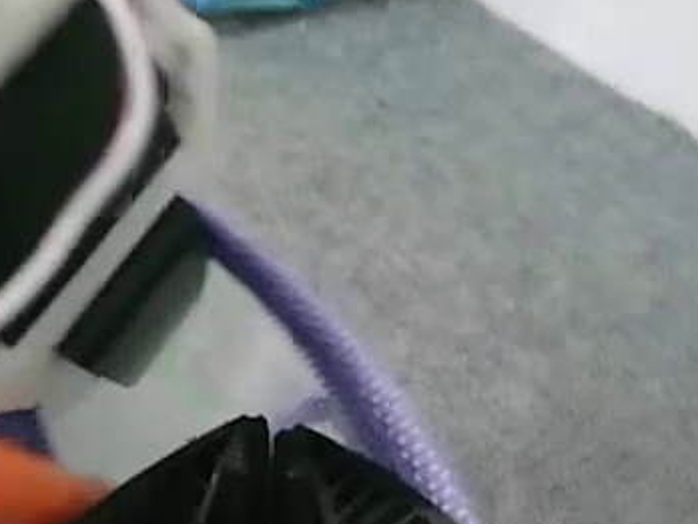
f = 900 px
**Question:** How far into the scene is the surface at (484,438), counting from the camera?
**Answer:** about 330 mm

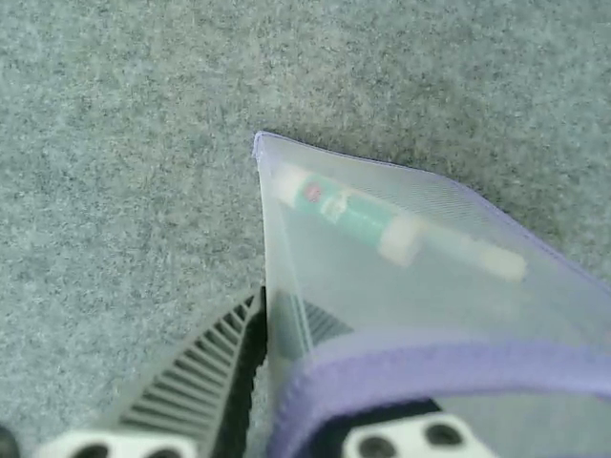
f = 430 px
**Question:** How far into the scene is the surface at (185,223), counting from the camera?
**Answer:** about 263 mm

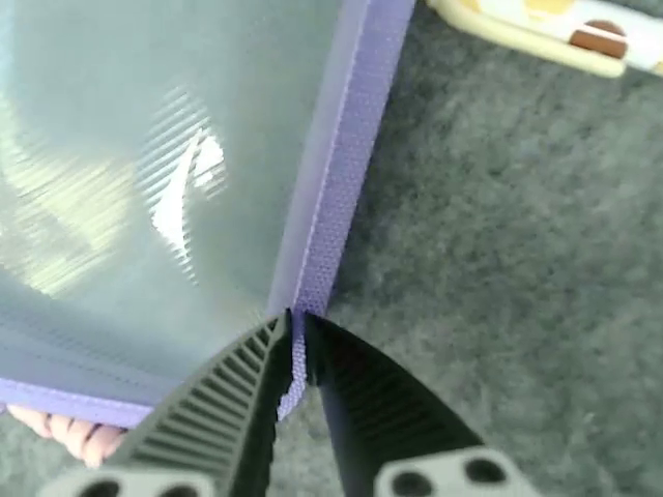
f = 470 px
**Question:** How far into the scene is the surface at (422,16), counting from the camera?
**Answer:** about 115 mm

